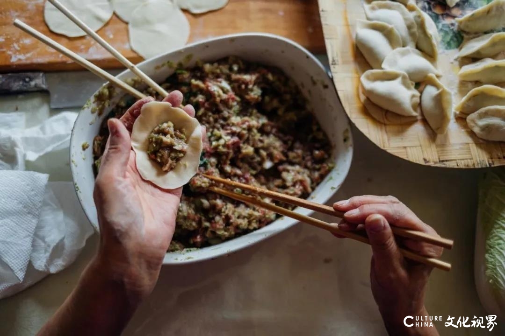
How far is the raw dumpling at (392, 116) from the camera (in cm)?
54.6
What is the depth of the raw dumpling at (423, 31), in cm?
57.4
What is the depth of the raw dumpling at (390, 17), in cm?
57.4
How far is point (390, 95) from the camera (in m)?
0.541
